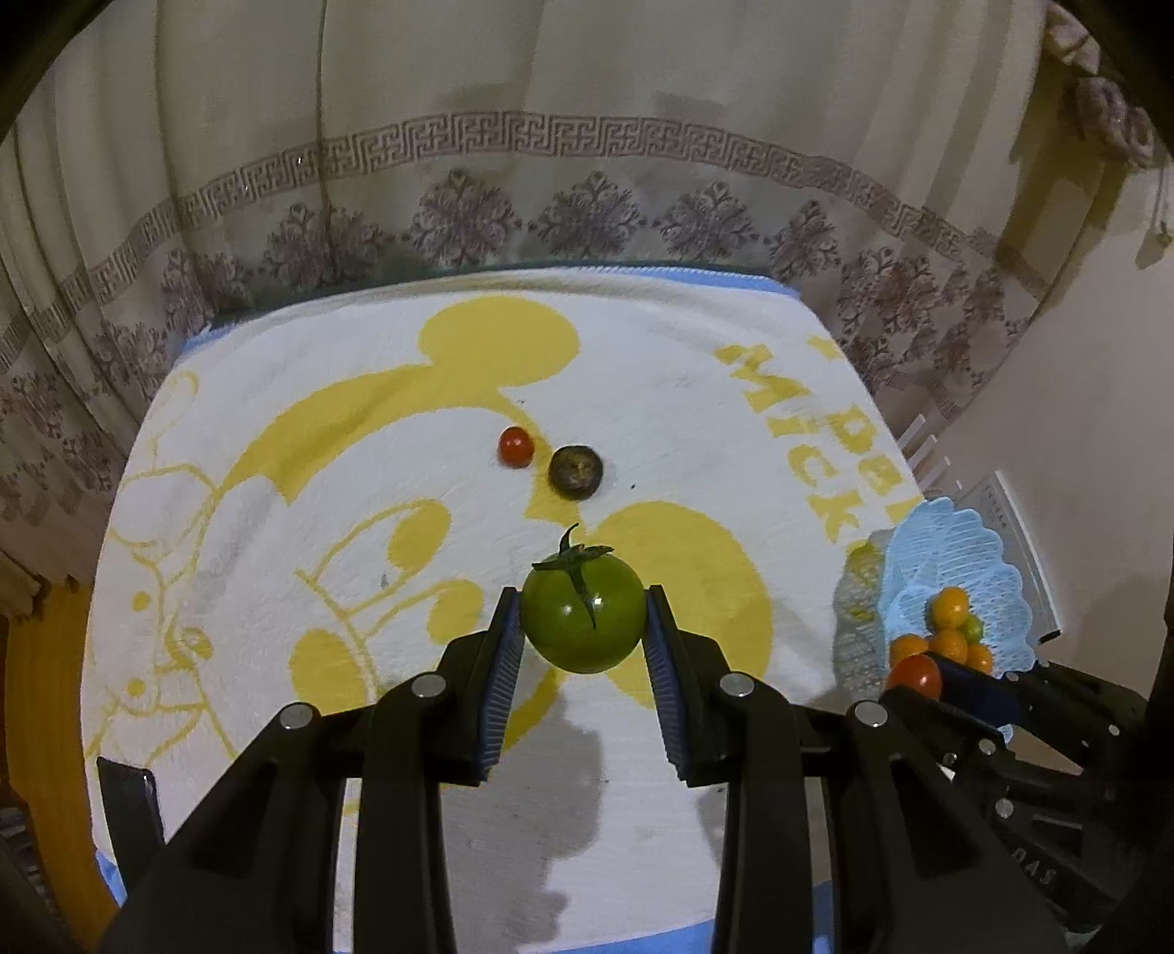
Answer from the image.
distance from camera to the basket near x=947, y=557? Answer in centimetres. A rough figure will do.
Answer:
It's about 30 cm away.
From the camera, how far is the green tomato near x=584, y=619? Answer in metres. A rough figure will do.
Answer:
0.10 m, roughly.
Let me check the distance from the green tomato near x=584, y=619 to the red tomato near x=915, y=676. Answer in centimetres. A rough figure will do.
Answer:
Roughly 13 cm in a straight line.
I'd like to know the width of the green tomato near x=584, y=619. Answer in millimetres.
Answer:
34 mm or so.
